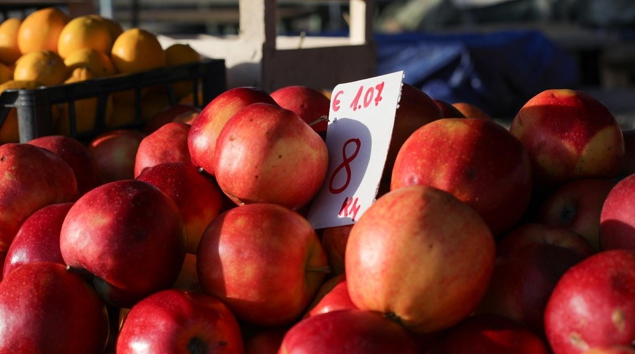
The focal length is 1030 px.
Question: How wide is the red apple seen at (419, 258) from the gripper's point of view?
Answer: 3.2 inches

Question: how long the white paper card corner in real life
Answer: 4.1 inches

